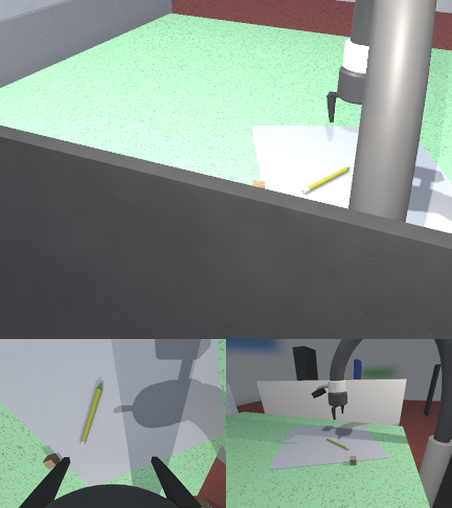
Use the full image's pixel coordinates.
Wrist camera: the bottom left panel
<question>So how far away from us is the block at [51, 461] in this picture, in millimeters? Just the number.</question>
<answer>237</answer>
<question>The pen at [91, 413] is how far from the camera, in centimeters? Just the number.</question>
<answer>20.7</answer>
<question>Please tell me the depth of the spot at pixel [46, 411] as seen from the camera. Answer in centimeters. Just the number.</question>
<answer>21.2</answer>
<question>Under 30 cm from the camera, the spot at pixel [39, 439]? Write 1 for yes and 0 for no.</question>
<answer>1</answer>
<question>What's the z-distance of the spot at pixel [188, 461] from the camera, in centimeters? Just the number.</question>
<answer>28.5</answer>
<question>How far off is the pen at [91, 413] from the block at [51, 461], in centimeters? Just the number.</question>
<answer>13.8</answer>
